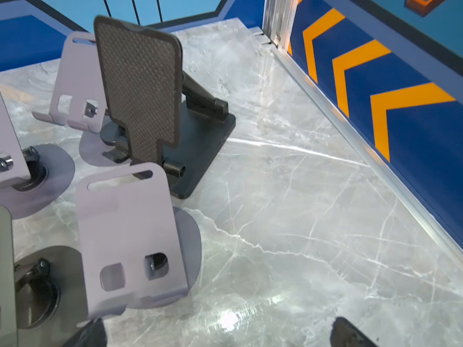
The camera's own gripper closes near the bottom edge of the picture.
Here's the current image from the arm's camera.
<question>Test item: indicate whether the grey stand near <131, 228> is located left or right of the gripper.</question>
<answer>Left, I think.</answer>
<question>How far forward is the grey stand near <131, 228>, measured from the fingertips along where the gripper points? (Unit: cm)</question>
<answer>5.8 cm more.</answer>
